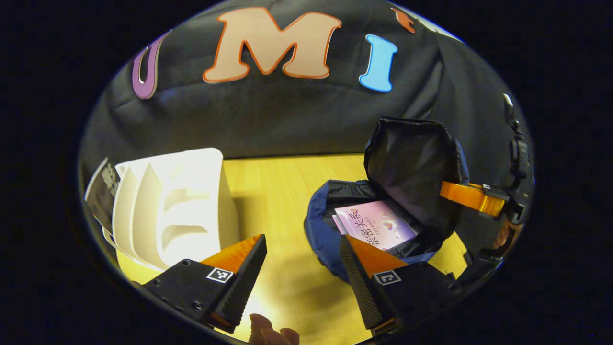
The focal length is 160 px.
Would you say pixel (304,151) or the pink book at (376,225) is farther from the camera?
pixel (304,151)
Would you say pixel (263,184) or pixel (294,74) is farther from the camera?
pixel (263,184)
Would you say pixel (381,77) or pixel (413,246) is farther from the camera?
pixel (381,77)
